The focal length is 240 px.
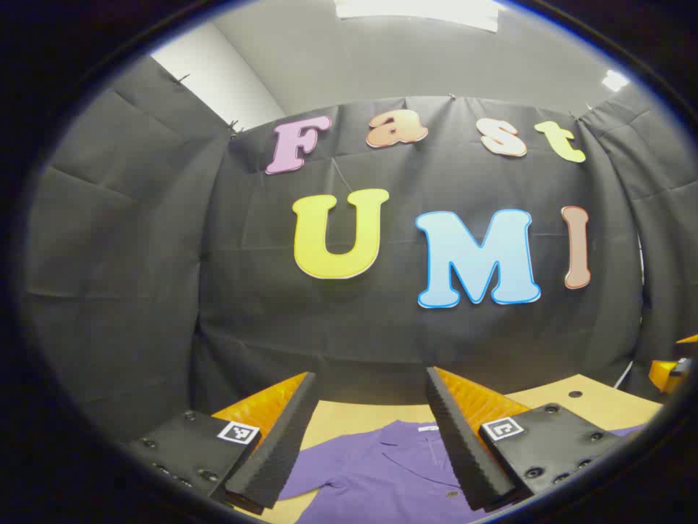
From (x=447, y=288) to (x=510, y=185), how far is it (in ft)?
1.59

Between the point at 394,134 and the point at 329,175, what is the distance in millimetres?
342

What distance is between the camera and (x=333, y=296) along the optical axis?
0.73 meters

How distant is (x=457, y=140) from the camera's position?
2.361 ft

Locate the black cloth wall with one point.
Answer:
(123, 255)

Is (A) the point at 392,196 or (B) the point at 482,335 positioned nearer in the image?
(B) the point at 482,335

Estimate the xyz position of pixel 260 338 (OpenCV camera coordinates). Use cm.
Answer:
(-33.0, 31.5, 77.2)

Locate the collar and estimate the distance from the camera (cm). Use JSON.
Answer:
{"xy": [414, 432], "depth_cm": 42.5}

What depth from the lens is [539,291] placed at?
0.55 meters

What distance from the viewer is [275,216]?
85.3 centimetres

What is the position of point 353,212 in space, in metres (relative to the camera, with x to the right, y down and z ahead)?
(0.014, -0.193, 0.776)

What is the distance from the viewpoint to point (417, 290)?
66.5cm

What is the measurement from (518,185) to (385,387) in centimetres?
91.5

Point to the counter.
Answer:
[588, 404]

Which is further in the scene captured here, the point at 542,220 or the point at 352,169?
the point at 352,169

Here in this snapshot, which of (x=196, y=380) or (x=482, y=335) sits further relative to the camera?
(x=196, y=380)

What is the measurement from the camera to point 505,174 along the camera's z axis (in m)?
0.65

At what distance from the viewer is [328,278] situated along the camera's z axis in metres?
0.74

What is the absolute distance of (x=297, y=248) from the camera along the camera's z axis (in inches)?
31.15

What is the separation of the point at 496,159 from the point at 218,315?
1304 millimetres
